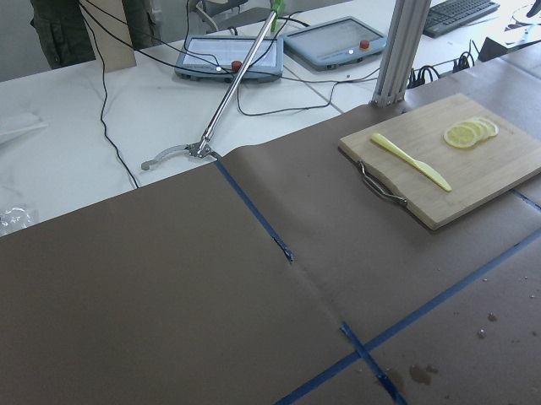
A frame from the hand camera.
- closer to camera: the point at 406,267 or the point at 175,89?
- the point at 406,267
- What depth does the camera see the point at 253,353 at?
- 457 mm
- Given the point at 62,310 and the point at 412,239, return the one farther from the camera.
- the point at 412,239
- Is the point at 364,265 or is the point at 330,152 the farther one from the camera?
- the point at 330,152
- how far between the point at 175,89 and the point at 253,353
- 800 mm
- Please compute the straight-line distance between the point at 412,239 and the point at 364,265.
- 92 mm
